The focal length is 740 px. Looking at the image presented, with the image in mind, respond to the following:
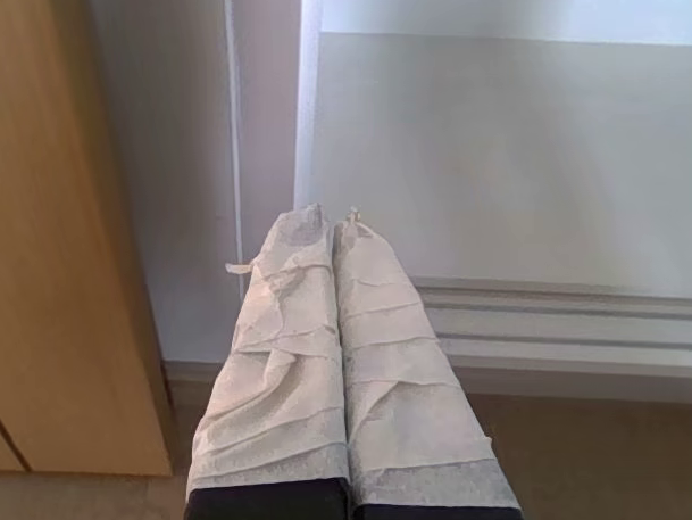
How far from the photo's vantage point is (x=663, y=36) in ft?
3.779

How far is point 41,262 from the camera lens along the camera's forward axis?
1.507 feet

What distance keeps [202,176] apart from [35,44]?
23.7 cm

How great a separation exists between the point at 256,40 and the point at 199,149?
96 mm

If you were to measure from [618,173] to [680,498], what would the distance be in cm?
40.5

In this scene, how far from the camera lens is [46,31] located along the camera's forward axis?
328 millimetres

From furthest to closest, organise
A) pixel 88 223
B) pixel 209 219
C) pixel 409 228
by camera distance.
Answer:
pixel 409 228 > pixel 209 219 > pixel 88 223

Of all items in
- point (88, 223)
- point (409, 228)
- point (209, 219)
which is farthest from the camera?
point (409, 228)

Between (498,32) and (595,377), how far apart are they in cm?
53.7

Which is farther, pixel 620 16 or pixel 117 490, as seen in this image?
pixel 620 16

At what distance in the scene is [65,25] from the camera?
13.30 inches

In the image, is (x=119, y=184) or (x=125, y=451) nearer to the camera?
(x=119, y=184)

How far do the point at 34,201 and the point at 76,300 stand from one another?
103 millimetres

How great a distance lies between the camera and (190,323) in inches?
28.61

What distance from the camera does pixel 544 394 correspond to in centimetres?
88.1

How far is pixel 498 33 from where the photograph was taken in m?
1.130

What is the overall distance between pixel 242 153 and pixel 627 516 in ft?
1.843

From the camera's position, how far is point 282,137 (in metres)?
0.560

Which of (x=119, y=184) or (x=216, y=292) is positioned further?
(x=216, y=292)

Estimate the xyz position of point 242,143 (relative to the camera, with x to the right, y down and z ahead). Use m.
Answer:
(-0.081, -0.089, 0.559)

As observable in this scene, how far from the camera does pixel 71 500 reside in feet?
2.419

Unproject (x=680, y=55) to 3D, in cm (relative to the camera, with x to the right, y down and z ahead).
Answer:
(47.8, -29.8, 113.3)

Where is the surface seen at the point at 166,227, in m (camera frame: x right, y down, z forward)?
(-0.153, -0.028, 0.608)
